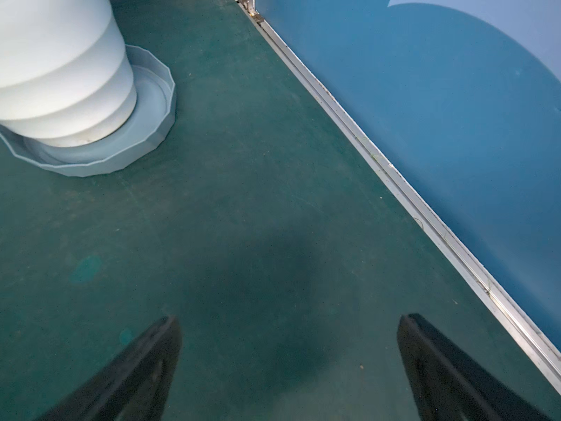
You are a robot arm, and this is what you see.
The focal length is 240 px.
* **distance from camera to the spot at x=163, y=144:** 22.5 centimeters.
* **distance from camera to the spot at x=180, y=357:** 15.8 centimeters.
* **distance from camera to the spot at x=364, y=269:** 19.6 centimeters.
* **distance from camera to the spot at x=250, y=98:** 26.4 centimeters.
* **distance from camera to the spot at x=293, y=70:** 29.0 centimeters.
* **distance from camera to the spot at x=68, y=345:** 15.5 centimeters.
